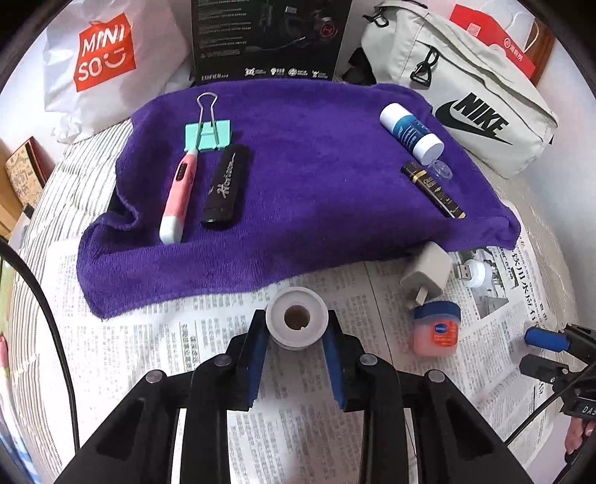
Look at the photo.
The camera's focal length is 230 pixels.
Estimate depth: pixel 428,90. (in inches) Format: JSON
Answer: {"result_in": 8.2}
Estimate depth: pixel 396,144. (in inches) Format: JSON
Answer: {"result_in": 8.3}
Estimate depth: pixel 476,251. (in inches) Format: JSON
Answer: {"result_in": 6.7}
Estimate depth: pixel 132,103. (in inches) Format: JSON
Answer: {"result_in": 7.4}
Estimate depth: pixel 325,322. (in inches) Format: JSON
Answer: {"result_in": 4.0}
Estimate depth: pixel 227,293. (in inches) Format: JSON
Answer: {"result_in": 5.1}
